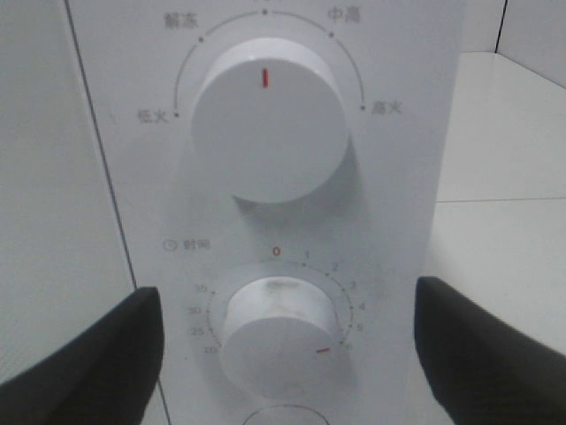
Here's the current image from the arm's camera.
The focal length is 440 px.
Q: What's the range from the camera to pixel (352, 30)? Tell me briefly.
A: Around 10.6cm.
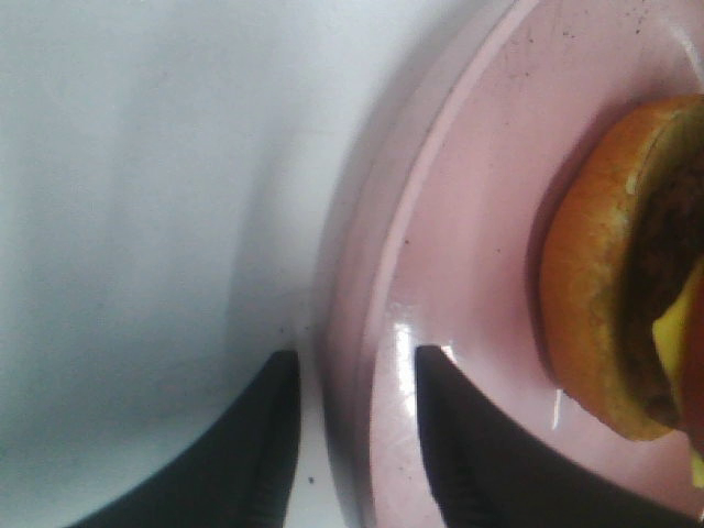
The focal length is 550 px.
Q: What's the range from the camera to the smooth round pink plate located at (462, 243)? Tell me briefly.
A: Around 14.2cm.
